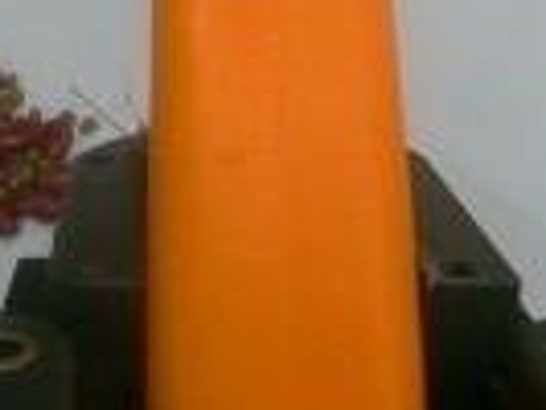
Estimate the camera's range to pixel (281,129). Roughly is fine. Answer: It's about 0.08 m away.
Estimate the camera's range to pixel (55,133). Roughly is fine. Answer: It's about 0.24 m away.
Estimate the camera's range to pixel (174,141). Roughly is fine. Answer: It's about 0.08 m away.
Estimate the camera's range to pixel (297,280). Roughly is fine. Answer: It's about 0.08 m away.
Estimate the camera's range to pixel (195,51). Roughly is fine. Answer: It's about 0.08 m away.
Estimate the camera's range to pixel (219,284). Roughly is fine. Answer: It's about 0.08 m away.
